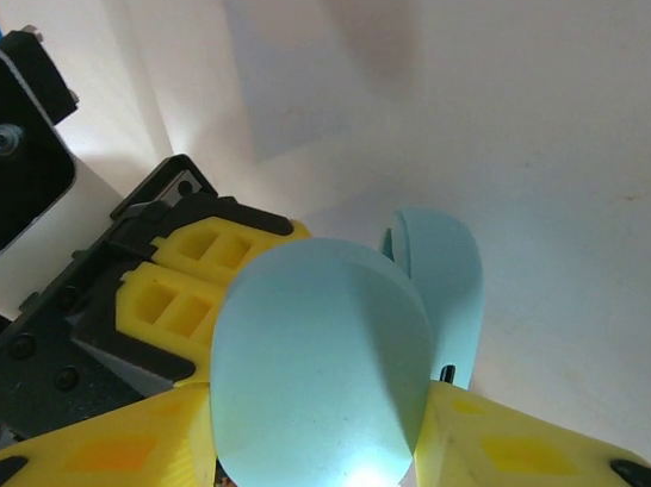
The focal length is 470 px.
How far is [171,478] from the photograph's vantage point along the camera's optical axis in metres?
0.062

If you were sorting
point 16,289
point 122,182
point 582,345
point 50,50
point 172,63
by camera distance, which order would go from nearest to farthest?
point 582,345 → point 16,289 → point 172,63 → point 50,50 → point 122,182

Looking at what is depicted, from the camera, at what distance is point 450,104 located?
114 millimetres

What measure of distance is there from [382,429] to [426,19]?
0.298 ft

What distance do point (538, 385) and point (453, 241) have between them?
56 mm

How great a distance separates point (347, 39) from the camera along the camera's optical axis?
142 millimetres

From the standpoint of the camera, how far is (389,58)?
128mm

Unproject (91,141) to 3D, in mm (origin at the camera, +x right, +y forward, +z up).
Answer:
(-297, 581, 130)

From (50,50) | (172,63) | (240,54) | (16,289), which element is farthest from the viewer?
(50,50)

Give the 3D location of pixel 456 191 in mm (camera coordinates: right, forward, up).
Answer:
(34, 125, 14)

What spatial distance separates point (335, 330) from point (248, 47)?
0.587 ft

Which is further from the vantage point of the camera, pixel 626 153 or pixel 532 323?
pixel 532 323

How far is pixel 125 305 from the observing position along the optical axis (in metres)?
0.113

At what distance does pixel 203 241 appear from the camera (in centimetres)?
12.7

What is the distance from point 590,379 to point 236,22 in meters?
0.203

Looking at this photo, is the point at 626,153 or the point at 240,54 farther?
the point at 240,54

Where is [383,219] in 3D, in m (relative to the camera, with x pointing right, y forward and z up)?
(0.020, 0.166, 0.008)

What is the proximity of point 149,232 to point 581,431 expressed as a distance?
12.4cm

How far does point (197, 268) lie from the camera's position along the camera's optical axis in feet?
0.388

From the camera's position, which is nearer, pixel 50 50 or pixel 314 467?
pixel 314 467

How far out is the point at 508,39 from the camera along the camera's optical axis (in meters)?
0.092

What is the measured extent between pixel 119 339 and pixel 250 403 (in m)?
0.042

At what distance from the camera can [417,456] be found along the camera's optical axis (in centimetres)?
8.7
